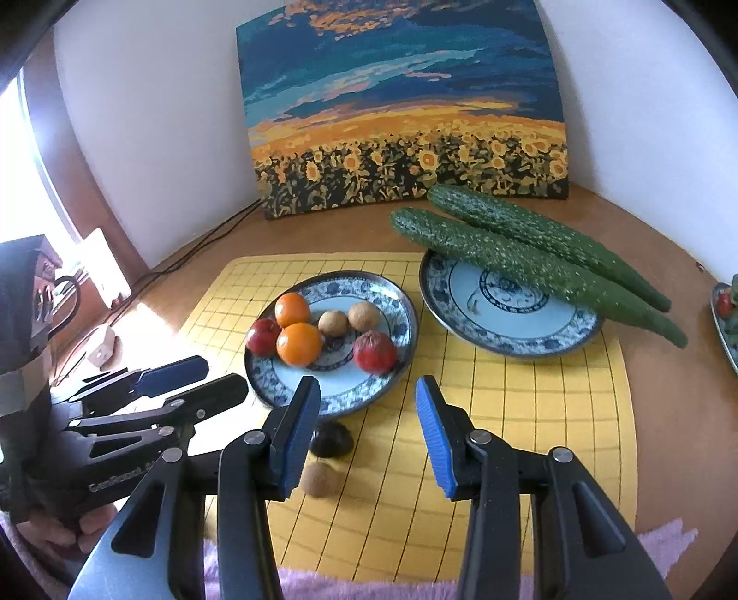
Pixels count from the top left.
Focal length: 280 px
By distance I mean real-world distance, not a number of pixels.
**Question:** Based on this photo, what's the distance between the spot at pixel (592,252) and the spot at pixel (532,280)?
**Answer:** 2.6 inches

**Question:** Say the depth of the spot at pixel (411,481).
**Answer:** 5.9 inches

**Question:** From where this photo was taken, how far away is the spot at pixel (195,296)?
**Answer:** 13.4 inches

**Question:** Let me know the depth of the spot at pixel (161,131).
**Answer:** 13.1 inches

